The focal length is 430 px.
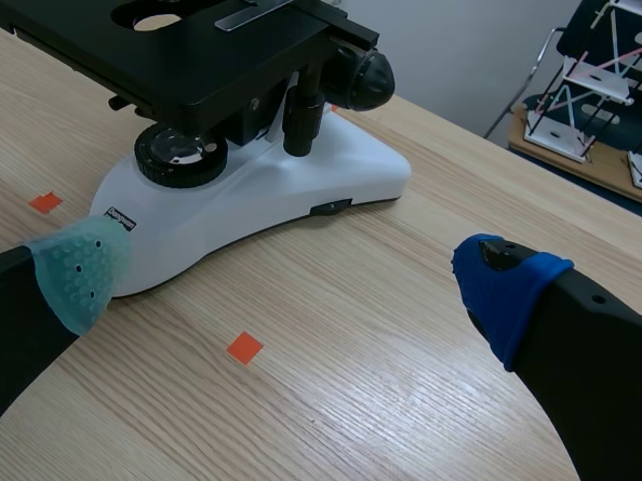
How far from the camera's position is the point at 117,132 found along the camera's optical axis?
0.42 metres

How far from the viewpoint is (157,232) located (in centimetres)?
28.6

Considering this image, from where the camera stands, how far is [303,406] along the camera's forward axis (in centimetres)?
28.9

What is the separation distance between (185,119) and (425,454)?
257 mm

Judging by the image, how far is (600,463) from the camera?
7.3 cm

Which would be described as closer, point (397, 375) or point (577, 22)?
point (397, 375)

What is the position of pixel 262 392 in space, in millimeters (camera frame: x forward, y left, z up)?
(290, 40, -104)

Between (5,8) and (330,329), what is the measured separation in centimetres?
27.2

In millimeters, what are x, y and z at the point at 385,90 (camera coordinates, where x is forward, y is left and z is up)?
(297, -45, 106)

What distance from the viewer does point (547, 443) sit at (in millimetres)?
304

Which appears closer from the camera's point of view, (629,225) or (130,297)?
(130,297)

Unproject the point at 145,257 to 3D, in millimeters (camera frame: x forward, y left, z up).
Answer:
(288, 119, -12)

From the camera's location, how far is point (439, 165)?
0.47m

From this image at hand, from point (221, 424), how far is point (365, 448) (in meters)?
0.10

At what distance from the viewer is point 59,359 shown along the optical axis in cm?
27.9

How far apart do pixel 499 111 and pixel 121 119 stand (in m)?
1.26

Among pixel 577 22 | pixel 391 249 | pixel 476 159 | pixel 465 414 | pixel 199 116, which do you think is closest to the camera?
pixel 199 116

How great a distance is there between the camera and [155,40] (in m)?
0.20

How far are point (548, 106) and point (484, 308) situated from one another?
46.11 inches

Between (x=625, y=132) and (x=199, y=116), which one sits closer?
(x=199, y=116)

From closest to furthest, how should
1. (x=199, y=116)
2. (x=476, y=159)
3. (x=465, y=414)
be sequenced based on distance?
(x=199, y=116), (x=465, y=414), (x=476, y=159)

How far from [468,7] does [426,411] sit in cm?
123.2

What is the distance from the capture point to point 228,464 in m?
0.26
